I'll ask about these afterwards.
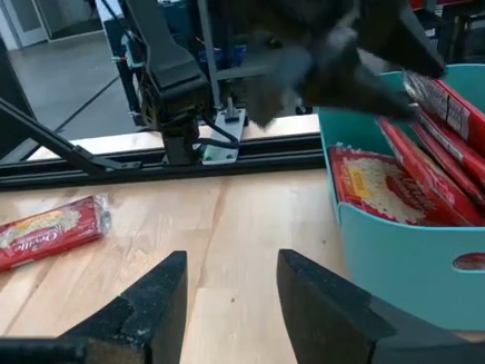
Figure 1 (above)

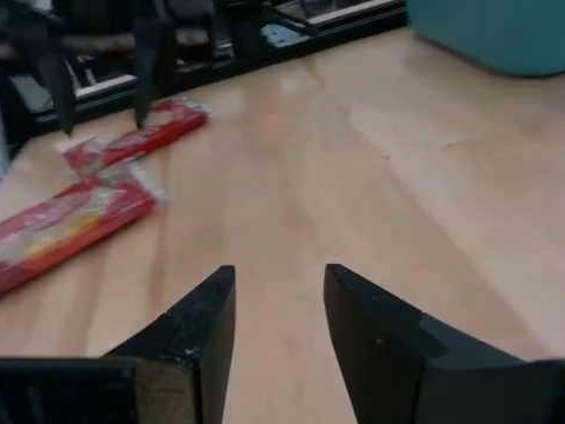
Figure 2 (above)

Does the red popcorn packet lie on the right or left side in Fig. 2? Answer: Left
